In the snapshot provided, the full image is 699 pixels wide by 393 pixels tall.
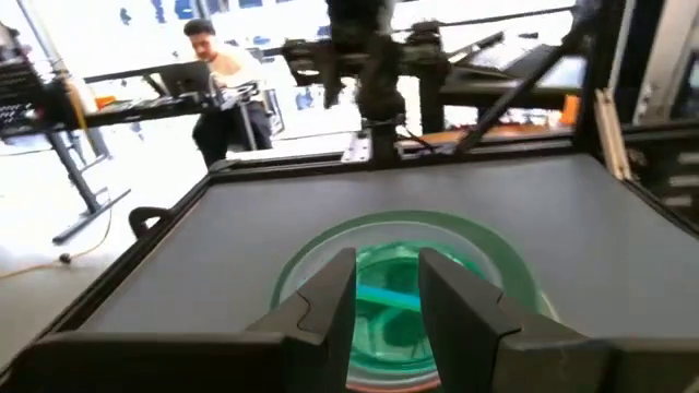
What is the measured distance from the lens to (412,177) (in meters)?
0.637

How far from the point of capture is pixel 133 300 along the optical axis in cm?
44.7

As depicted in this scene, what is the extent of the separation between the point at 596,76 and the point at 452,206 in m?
0.326

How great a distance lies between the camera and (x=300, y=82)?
0.415 metres

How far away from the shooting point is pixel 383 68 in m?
0.390

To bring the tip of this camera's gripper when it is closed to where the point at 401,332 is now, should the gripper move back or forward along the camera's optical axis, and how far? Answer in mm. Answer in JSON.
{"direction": "forward", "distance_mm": 194}

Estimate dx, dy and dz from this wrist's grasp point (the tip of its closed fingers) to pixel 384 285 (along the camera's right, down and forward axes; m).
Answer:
(0.022, 0.066, 0.242)

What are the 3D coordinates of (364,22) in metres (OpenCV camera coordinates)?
(0.012, -0.185, 0.367)

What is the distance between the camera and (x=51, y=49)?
274.6 centimetres

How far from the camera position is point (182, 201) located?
2.105 ft

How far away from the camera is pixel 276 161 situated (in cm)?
75.0

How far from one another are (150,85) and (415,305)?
231.7 centimetres

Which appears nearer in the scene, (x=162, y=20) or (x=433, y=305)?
(x=433, y=305)

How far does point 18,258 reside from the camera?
7.282 ft

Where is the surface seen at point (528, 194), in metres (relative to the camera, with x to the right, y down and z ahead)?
(0.266, -0.008, 0.534)

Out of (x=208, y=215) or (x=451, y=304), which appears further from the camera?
(x=208, y=215)

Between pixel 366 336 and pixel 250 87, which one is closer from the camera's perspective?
pixel 366 336

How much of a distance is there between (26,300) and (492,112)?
2.403m

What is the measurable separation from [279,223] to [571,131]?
564 mm

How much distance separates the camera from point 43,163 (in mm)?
3125

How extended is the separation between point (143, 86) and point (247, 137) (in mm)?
696

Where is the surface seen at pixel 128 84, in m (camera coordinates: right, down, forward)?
(-1.368, -0.706, 2.135)

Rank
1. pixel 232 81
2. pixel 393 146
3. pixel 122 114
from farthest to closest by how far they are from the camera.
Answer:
1. pixel 232 81
2. pixel 122 114
3. pixel 393 146

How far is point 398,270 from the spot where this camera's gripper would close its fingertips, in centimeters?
26.0

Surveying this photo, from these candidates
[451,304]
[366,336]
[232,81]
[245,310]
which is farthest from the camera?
[232,81]

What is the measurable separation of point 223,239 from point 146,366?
53.5 centimetres

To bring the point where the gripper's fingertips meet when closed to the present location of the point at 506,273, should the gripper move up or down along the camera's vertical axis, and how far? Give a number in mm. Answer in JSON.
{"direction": "down", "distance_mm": 50}
